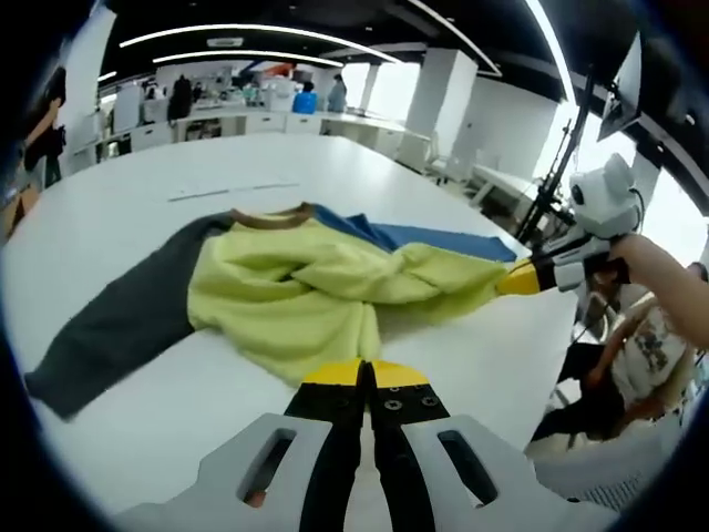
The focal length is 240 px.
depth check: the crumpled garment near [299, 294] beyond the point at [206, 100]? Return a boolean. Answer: False
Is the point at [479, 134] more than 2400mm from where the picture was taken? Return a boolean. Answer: True
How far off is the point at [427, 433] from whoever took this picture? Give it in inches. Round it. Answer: Estimated at 2in.
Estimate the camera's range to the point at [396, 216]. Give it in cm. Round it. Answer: Somewhere near 44cm.
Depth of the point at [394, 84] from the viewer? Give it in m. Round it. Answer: Around 4.48m.
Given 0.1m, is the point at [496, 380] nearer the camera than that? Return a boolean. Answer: False
